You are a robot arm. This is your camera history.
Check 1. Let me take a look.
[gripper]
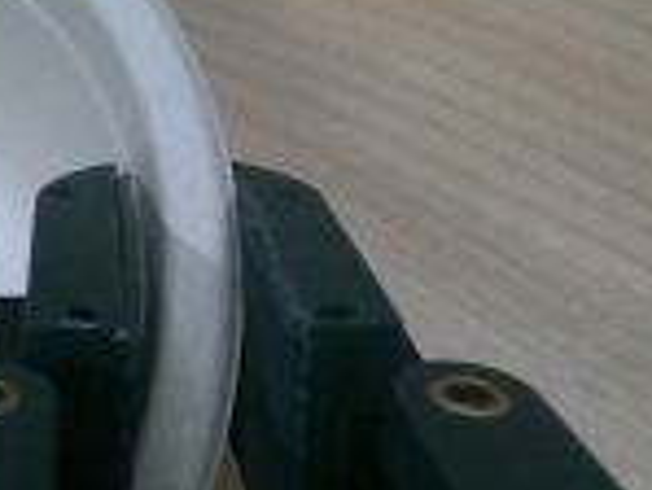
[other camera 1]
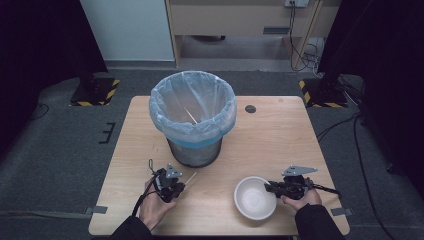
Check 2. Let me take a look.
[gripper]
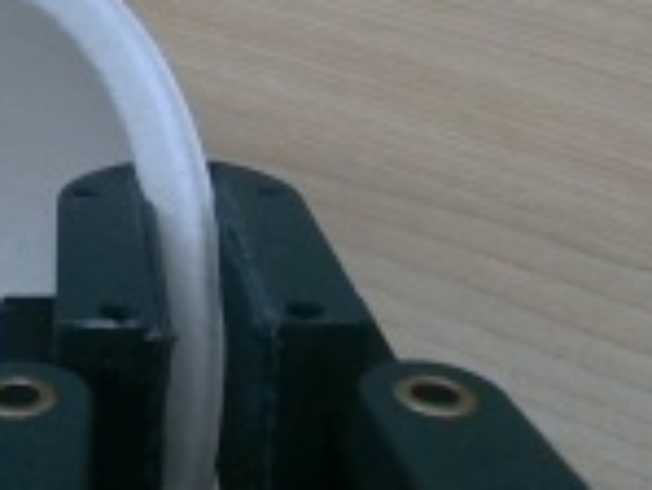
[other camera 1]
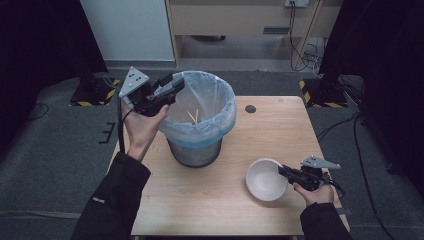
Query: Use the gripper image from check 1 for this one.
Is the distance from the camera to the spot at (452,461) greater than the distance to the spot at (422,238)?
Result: No.
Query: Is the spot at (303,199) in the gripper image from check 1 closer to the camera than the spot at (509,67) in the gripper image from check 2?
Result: Yes.
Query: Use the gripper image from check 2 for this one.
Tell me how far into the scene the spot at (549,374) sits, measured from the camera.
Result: 7.9 in.
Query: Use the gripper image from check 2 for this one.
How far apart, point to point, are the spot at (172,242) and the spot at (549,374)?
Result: 4.8 in.
